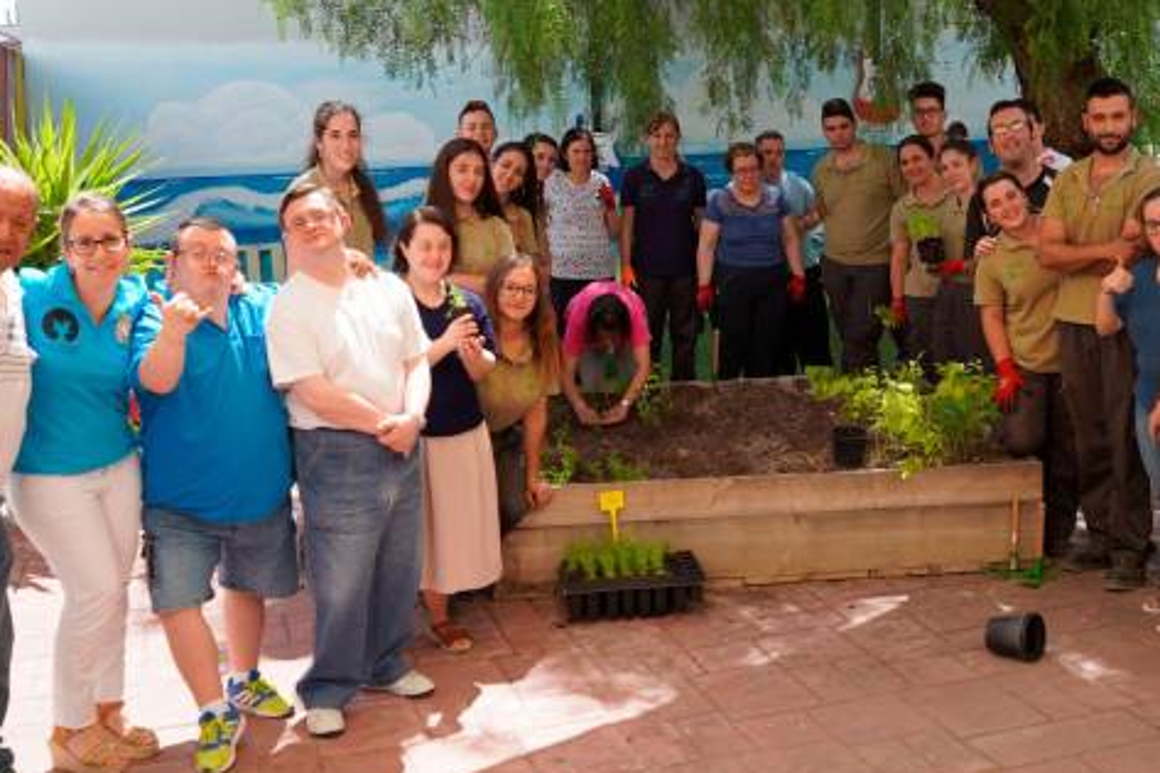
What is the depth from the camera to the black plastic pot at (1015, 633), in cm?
462.5
